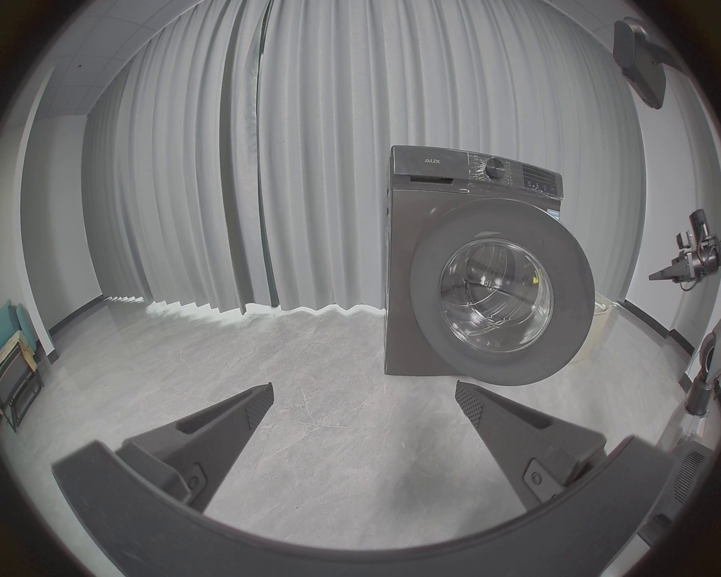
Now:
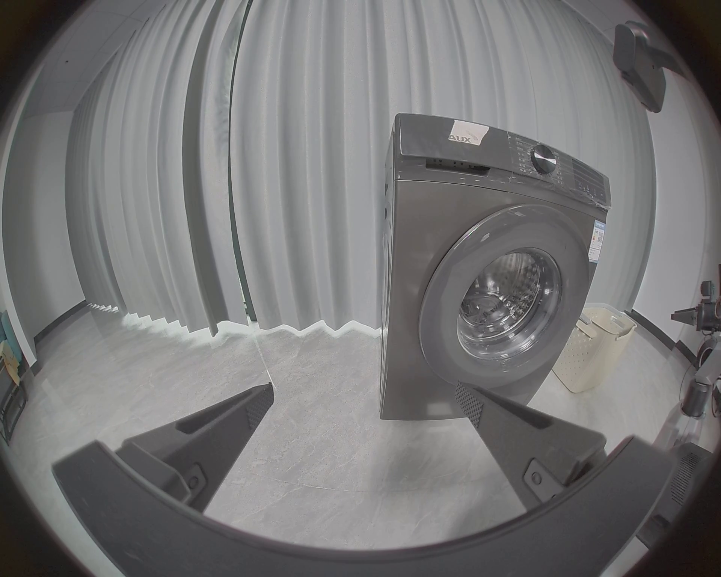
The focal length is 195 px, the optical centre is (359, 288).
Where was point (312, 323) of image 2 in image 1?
[326, 305]
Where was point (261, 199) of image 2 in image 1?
[285, 201]
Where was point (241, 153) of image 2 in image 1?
[268, 162]
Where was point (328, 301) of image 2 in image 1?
[341, 285]
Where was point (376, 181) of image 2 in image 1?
[380, 186]
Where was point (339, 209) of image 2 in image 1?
[350, 209]
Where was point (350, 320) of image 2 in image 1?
[359, 303]
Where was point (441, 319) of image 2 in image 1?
[424, 280]
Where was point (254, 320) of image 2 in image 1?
[276, 303]
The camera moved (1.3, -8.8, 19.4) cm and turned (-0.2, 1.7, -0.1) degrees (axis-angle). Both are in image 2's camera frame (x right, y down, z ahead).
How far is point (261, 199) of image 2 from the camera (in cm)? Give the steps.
Same point in image 1: (285, 201)
Lens distortion: too large to triangulate
Depth by eye ≈ 82.9 cm
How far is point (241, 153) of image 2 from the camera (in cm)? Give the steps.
Same point in image 1: (268, 162)
Lens distortion: too large to triangulate
Depth by eye ≈ 70.1 cm
